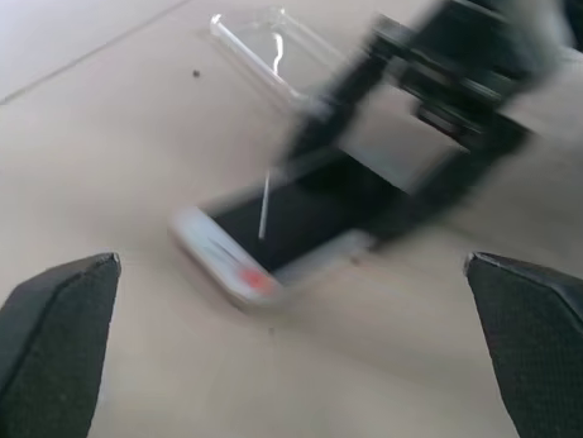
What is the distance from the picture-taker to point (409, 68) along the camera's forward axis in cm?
22.7

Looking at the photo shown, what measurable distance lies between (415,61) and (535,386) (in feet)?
0.556

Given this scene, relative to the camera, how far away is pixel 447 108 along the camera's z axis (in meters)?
0.225

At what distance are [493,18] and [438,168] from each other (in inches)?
2.33

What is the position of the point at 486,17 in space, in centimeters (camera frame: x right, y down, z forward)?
(7.1, -7.4, 19.3)

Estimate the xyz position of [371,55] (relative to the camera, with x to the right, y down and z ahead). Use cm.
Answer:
(3.6, -7.6, 24.0)

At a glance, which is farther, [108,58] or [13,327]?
[108,58]

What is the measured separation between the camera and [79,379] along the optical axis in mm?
74

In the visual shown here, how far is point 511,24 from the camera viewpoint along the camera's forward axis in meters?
0.187

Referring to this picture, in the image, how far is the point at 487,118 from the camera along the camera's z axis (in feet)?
0.687

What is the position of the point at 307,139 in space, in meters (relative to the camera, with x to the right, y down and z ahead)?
(0.008, -0.039, 0.251)

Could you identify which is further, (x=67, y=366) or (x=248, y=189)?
(x=248, y=189)

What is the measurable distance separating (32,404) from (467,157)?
0.192 m

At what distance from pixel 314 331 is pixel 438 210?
0.256 feet

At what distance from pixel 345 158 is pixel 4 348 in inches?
8.51

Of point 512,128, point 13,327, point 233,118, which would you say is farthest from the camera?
point 233,118

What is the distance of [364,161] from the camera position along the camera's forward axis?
26.5cm

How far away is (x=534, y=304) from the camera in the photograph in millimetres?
80

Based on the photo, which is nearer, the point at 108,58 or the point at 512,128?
the point at 512,128

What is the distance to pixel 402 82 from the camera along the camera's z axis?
0.237 m

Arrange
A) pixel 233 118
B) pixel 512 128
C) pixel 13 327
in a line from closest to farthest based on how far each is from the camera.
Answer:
pixel 13 327 → pixel 512 128 → pixel 233 118

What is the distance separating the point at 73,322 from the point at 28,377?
0.015 metres

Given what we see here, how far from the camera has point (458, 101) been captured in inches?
8.61
